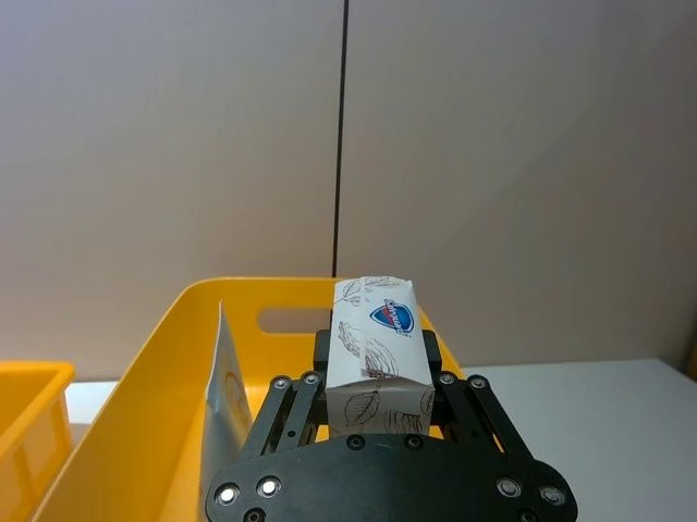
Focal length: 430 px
Q: Estimate depth: the point at [19, 473].
A: 0.27 meters B: 0.40 meters
A: A
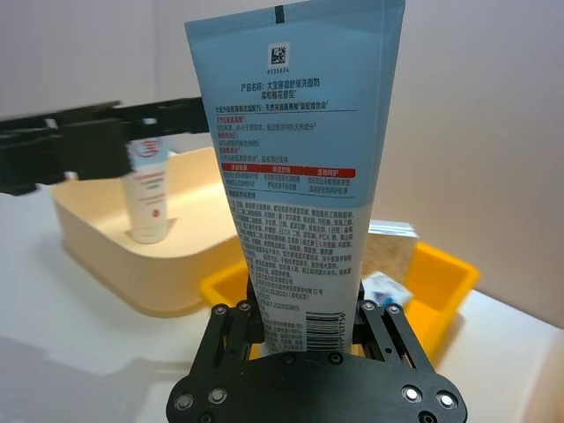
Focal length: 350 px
Q: Estimate depth: the point at [199, 256].
A: 0.66 meters B: 0.09 meters C: 0.33 meters D: 0.17 meters
A: C
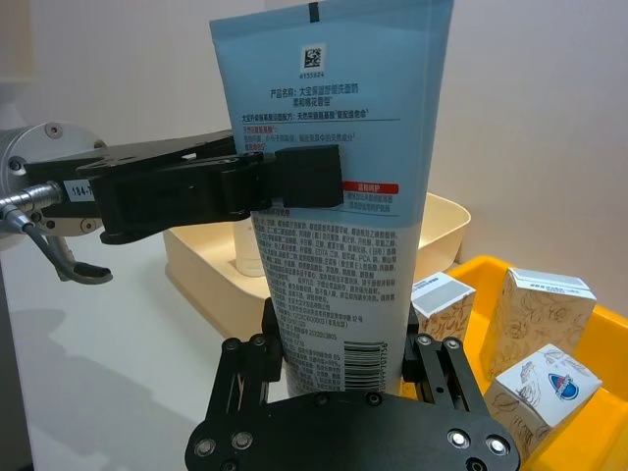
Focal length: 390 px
Q: Estimate depth: the point at [153, 206].
A: 0.12 meters B: 0.20 meters
A: A
